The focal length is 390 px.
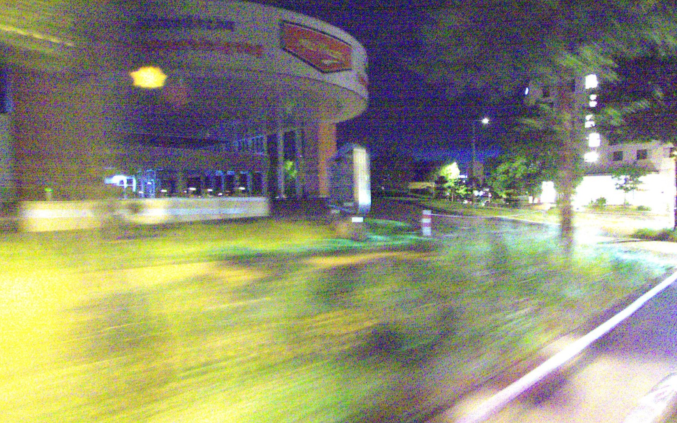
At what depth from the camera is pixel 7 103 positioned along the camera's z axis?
31.5 metres

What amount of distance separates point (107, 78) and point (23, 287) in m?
4.58

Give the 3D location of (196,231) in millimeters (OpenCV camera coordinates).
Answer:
(-4213, 582, 11593)

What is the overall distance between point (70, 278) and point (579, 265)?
8513 mm

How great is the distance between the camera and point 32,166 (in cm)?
3111

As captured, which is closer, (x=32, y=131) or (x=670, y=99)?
(x=670, y=99)

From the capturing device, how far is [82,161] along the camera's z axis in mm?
2417

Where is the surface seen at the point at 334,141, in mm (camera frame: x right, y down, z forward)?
(-633, -9425, 54313)

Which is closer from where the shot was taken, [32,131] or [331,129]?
[32,131]

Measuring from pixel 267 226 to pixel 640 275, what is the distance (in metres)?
10.2

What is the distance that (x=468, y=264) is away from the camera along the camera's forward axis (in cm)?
723

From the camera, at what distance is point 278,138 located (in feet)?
198

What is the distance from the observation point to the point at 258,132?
61.7 meters

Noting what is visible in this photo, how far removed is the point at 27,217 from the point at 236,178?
5974 cm

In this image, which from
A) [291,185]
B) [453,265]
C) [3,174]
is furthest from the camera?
[291,185]

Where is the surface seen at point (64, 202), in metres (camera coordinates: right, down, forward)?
(-8.44, -0.28, 12.02)

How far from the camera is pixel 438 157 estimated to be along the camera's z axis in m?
74.2

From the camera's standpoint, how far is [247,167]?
61.0 meters

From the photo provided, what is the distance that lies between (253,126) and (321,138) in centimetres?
1094

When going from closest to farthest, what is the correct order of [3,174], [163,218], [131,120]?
[163,218] < [3,174] < [131,120]

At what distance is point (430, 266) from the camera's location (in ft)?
23.1

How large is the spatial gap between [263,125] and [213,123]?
269 inches

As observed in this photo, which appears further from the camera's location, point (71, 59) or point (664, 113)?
point (664, 113)
